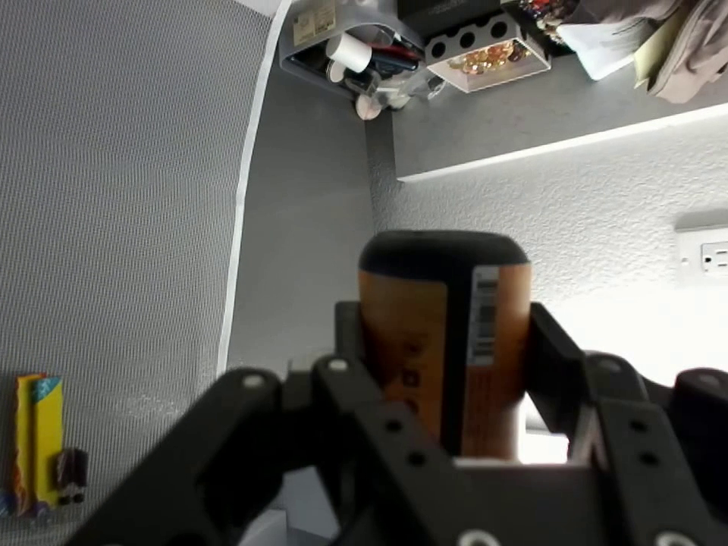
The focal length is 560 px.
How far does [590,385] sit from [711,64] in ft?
1.533

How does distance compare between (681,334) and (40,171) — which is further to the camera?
(681,334)

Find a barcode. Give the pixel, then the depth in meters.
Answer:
(484, 322), 0.137 meters

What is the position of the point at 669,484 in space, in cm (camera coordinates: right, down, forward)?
(4.4, 3.1, 8.4)

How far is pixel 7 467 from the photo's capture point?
0.380m

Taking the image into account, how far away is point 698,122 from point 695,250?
5.37 inches

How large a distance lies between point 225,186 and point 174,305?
13.2 cm

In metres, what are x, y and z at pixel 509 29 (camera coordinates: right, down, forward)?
(0.152, -0.256, 0.594)

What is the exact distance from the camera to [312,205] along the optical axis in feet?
2.302

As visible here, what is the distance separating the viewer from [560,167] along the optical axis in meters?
0.699

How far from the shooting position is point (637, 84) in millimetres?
619

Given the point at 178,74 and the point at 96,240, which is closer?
the point at 96,240

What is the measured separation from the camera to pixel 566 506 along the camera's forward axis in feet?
0.290

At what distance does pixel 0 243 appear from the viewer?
391 mm

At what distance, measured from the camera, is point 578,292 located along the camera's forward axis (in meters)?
0.687

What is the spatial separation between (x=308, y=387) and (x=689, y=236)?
24.13 inches

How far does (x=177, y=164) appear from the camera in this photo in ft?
1.665

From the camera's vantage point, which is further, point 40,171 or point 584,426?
point 40,171
